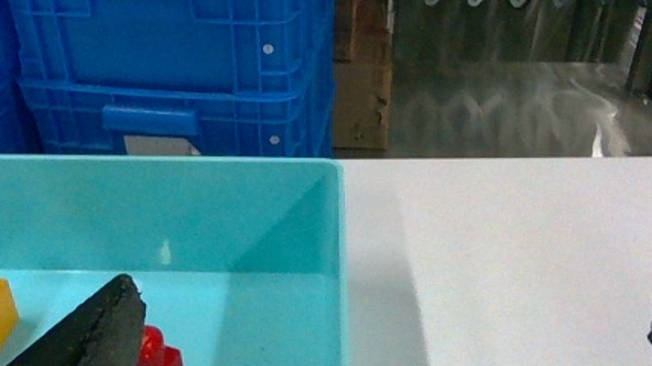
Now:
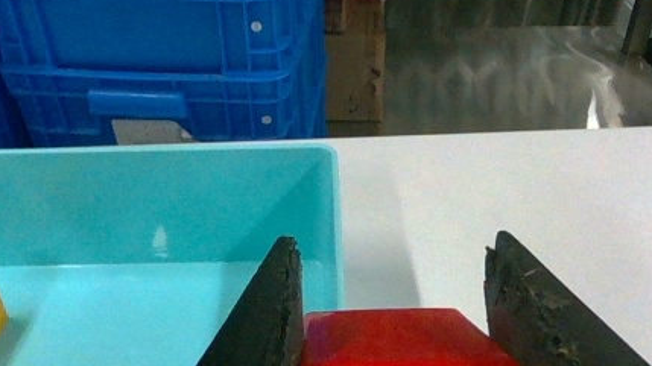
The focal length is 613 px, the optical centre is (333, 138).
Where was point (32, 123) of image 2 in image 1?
[47, 137]
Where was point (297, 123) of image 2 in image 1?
[303, 146]
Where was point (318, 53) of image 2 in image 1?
[326, 79]
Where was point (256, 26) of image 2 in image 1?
[267, 48]
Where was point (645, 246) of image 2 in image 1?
[642, 271]
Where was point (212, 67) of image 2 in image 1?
[223, 87]
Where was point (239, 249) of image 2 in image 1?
[244, 260]
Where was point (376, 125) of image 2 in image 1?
[380, 152]
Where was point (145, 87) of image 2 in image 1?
[158, 104]
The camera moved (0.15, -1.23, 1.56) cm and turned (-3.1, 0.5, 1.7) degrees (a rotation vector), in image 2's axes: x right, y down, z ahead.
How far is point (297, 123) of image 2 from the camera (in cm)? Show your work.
Match in image 1: (303, 146)
Lens distortion: small
Corrected for the turn = (303, 146) rotated by (3.1, -0.5, -1.7) degrees = (297, 114)
Parallax in y = 114 - 123 = -9 px, too small to triangulate
Depth ~ 70.8 cm
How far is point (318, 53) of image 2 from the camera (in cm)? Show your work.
Match in image 1: (326, 79)
Lens distortion: small
Corrected for the turn = (326, 79) rotated by (3.1, -0.5, -1.7) degrees = (318, 46)
Parallax in y = 46 - 53 = -7 px, too small to triangulate
Depth ~ 89.1 cm
